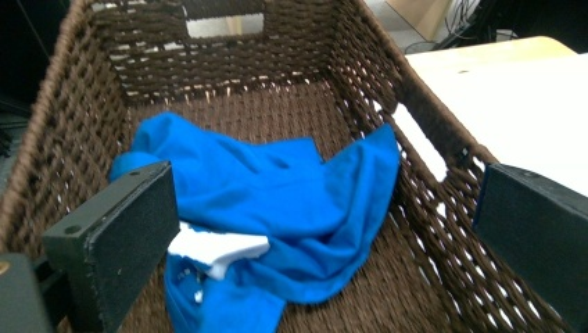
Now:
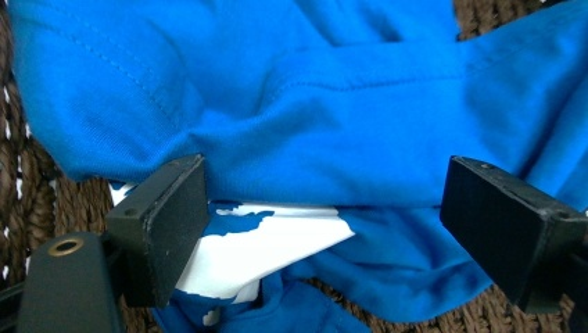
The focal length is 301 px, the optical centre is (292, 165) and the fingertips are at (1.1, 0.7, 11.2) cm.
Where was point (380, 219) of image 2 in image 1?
[287, 242]
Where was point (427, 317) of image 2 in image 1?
[323, 297]
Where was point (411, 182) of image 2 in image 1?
[299, 220]
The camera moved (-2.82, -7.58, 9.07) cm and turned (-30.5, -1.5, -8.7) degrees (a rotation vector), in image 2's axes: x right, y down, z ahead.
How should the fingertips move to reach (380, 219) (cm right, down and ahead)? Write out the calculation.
In image 1: (287, 242)
Lens distortion: small
With the camera's turn undone = (287, 242) rotated by (30.5, 1.5, 8.7) degrees = (296, 77)
Shift in y = 77 - 219 = -142 px
Pixels from centre = 77 - 165 = -88 px
Depth = (focal length * move down - pixels from centre * move ahead) / shift = (301 * (-7.58) - (-88) * 9.07) / (-142) = (-2281.58 - (-798.16)) / (-142) = -1483.42 / (-142) = 10.4 cm
Right of the camera = (x - centre x) * depth / focal length = (380 - 292) * 10.4 / 301 = 3.0 cm
Down from the camera = (y - centre y) * depth / focal length = (219 - 165) * 10.4 / 301 = 1.9 cm
Offset = (right, down, depth) - fingertips = (3.0, 1.9, 10.4) - (1.1, 0.7, 11.2) = (1.9, 1.2, -0.8) cm
Would closing now pinch that exact spot? yes
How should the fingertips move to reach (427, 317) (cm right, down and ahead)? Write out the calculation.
In image 1: (323, 297)
Lens distortion: small
With the camera's turn undone = (323, 297) rotated by (30.5, 1.5, 8.7) degrees = (321, 133)
Shift in y = 133 - 317 = -184 px
Pixels from centre = 133 - 165 = -32 px
Depth = (focal length * move down - pixels from centre * move ahead) / shift = (301 * (-7.58) - (-32) * 9.07) / (-184) = (-2281.58 - (-290.24)) / (-184) = -1991.34 / (-184) = 10.8 cm
Right of the camera = (x - centre x) * depth / focal length = (427 - 292) * 10.8 / 301 = 4.8 cm
Down from the camera = (y - centre y) * depth / focal length = (317 - 165) * 10.8 / 301 = 5.5 cm
Offset = (right, down, depth) - fingertips = (4.8, 5.5, 10.8) - (1.1, 0.7, 11.2) = (3.7, 4.8, -0.4) cm
Would closing now pinch that exact spot? no
